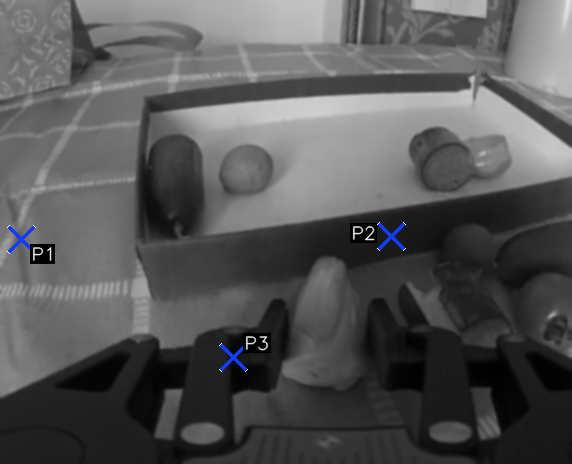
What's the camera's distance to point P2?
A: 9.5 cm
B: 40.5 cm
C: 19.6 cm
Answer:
C
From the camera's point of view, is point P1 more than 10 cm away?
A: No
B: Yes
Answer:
B
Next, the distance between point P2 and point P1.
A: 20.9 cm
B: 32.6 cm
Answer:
A
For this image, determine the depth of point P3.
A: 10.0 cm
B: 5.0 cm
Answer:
A
